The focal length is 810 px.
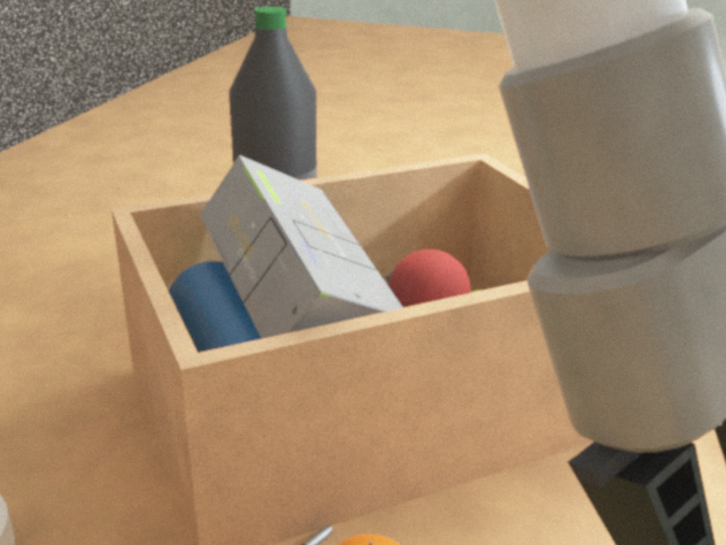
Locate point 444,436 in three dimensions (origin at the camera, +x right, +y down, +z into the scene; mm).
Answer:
(62, 126, 619)

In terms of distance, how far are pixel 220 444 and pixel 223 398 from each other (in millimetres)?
37

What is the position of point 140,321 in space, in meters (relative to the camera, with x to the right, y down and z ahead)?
(-0.179, 0.039, 0.648)

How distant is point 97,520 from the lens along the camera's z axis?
1.996ft

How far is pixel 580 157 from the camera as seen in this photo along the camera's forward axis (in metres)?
0.237

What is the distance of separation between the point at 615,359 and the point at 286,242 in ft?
1.154

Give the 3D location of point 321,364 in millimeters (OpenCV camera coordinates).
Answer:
(-28, 61, 536)

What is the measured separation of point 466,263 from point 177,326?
0.420 metres

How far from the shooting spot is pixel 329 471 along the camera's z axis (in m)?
0.584

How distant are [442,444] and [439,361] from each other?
8.0cm

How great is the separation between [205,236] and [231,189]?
11.3 centimetres

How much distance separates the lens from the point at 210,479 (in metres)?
0.540

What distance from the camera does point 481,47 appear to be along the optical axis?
200.8cm

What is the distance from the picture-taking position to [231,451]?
537 millimetres

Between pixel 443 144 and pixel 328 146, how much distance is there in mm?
196

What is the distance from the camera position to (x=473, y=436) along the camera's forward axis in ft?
2.074

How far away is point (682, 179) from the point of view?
0.762 ft

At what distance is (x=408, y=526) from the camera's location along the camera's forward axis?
2.004 feet

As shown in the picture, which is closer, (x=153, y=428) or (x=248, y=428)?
(x=248, y=428)
